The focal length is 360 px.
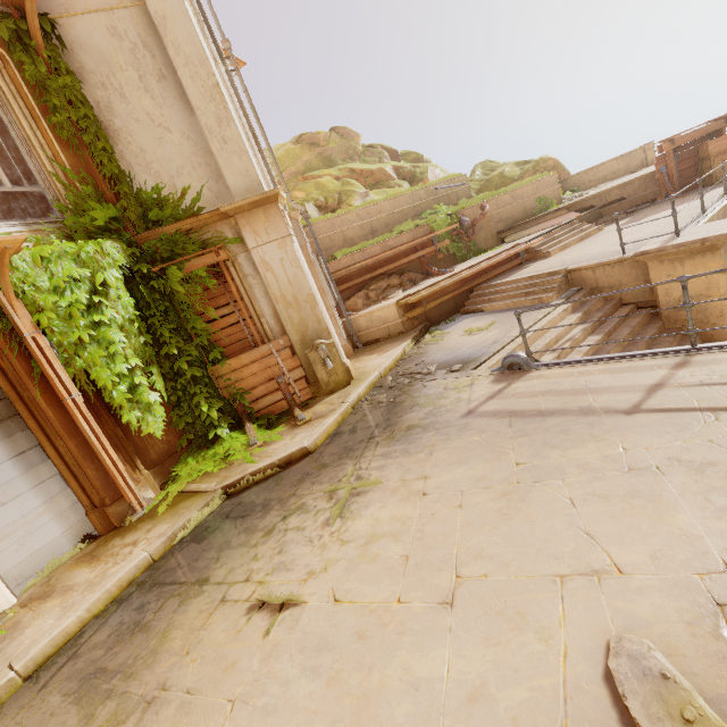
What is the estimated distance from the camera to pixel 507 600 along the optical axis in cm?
267

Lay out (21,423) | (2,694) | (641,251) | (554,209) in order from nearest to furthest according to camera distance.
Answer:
1. (2,694)
2. (21,423)
3. (641,251)
4. (554,209)

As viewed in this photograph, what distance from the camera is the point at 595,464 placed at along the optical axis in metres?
3.58

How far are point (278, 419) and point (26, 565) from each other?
444 cm

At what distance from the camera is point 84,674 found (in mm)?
3564

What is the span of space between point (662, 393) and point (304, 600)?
4.48 m

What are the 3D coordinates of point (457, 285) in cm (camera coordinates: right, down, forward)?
(311, -258, 1205)

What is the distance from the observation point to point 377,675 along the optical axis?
8.29 ft

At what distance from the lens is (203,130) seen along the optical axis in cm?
733

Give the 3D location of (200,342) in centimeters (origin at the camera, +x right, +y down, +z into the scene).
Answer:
(-340, -44, 759)

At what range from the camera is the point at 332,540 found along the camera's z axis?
401 centimetres

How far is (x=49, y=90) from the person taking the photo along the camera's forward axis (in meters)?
6.38

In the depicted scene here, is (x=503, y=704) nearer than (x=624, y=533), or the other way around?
(x=503, y=704)

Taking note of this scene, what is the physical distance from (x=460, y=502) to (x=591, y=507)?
1175 mm

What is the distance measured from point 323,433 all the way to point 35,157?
701cm

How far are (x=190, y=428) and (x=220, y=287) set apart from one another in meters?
3.06

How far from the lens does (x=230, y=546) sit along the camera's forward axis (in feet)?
15.2

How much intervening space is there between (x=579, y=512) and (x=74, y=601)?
5861mm

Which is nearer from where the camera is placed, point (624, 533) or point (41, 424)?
point (624, 533)

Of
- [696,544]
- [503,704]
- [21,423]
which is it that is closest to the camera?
[503,704]

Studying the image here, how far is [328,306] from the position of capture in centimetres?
1108

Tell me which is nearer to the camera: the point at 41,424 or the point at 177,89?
the point at 41,424

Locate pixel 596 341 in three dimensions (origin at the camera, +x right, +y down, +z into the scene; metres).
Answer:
(4.91, -0.47, 7.64)
